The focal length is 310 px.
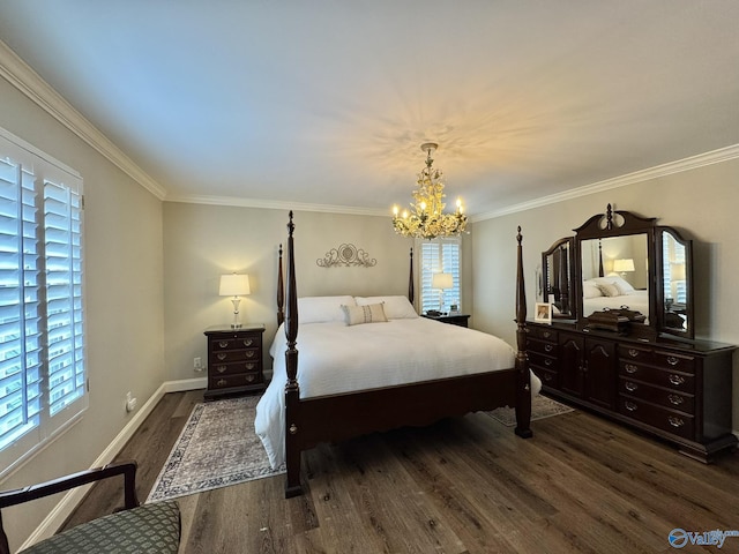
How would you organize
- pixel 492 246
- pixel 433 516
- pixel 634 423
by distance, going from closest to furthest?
pixel 433 516, pixel 634 423, pixel 492 246

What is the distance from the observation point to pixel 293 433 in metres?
2.12

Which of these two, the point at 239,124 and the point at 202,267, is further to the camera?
the point at 202,267

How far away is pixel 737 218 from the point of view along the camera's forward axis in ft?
8.65

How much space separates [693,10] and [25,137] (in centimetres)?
317

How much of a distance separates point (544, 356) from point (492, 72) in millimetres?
3370

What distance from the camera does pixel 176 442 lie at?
9.00ft

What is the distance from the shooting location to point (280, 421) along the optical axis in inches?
84.9

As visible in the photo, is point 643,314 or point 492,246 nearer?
point 643,314

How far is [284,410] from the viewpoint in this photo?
215cm

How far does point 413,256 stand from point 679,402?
11.6 ft

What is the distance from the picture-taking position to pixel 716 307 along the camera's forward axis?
278 centimetres

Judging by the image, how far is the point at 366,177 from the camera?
335 centimetres

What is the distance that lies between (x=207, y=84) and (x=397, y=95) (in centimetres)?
108

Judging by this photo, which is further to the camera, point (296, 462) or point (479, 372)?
point (479, 372)

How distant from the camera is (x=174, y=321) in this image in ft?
13.2

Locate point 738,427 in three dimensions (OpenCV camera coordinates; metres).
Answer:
(3.12, 1.27, 2.63)

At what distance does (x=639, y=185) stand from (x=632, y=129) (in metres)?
1.33

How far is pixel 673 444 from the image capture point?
8.63 feet

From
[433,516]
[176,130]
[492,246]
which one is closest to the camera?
[433,516]

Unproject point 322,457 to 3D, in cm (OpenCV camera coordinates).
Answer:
(-38, 147, 253)

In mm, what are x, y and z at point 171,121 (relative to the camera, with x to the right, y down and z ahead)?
(-1380, -1082, 2170)

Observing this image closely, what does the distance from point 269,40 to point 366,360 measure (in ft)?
6.60
